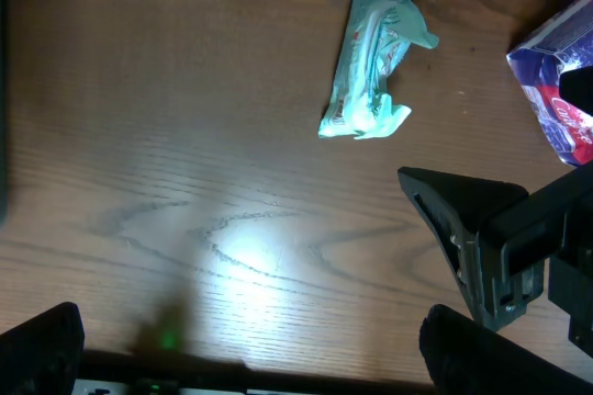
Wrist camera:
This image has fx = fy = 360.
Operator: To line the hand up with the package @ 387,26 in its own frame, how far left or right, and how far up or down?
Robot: Right by 0.095 meters and up by 0.071 meters
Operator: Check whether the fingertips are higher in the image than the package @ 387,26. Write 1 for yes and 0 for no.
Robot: 0
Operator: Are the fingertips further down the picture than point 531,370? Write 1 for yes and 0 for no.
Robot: 0
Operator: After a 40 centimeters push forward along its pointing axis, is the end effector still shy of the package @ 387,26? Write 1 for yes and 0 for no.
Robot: 0
